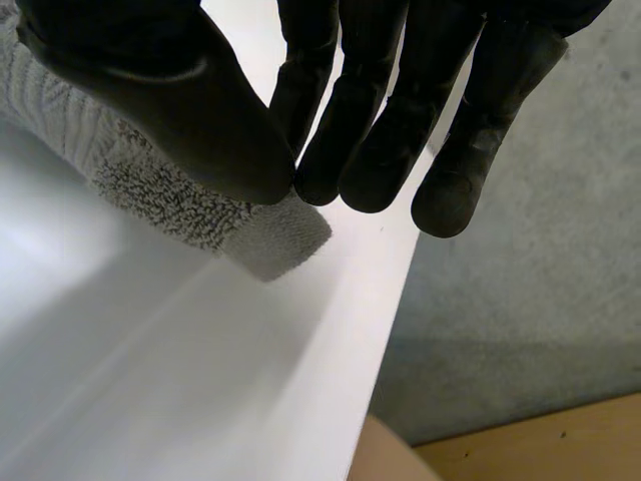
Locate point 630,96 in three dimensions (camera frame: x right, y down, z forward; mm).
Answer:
(398, -178, 496)

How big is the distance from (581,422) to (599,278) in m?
0.296

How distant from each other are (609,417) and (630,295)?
0.244m

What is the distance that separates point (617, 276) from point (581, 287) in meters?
0.053

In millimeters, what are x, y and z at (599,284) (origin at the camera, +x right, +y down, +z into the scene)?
(457, 76, 632)

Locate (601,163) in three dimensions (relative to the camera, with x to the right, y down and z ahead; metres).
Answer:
(0.397, -0.102, 0.545)

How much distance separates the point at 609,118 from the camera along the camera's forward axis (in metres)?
0.516

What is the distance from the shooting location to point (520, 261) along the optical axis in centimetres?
66.9

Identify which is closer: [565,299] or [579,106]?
[579,106]

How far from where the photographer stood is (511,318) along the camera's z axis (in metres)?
0.736

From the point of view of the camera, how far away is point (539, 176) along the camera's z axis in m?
0.586

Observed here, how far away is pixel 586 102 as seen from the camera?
51.8 centimetres

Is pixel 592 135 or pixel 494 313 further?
pixel 494 313

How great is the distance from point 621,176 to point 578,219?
0.269 ft

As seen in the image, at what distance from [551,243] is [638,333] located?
0.216m

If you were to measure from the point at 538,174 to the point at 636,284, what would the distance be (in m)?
0.235

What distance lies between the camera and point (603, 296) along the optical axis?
25.23 inches

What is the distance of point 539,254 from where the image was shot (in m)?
0.649

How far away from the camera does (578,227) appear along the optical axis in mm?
601

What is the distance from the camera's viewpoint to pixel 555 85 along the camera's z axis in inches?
20.60

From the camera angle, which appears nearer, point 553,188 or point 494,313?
point 553,188
